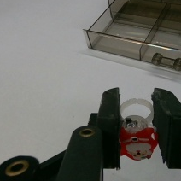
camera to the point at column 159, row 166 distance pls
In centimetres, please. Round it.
Around 14 cm.
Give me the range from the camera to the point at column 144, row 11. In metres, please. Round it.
Around 0.29 m.
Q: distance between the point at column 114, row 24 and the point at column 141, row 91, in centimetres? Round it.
Around 14 cm.
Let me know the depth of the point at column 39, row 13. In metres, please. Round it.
Around 0.36 m.
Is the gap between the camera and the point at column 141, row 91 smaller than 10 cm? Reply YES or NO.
NO.
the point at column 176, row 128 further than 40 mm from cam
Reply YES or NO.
YES.
